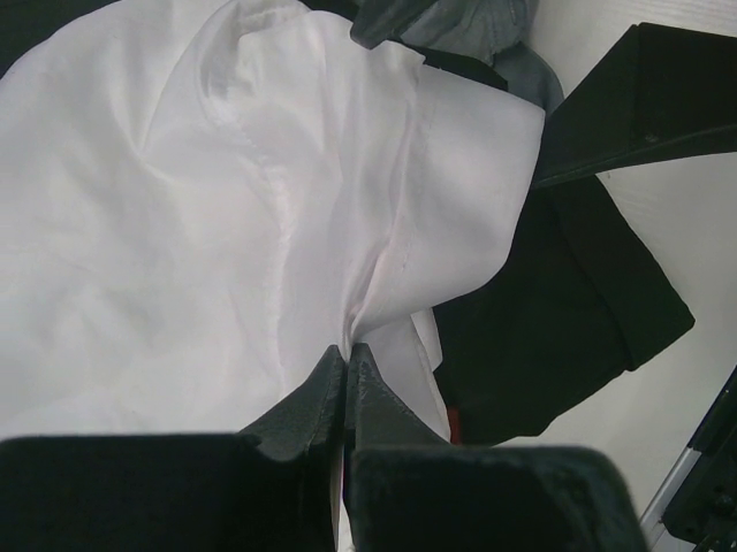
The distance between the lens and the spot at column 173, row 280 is 23 cm.
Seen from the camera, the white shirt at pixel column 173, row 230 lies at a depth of 22 cm.
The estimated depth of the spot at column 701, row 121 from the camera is 14 cm.
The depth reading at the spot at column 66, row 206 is 20 cm.
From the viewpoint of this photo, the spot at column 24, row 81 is 18 cm away.
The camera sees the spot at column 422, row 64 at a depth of 15 cm.
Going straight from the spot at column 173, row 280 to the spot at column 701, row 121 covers 23 cm.
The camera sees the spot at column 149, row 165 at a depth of 21 cm.
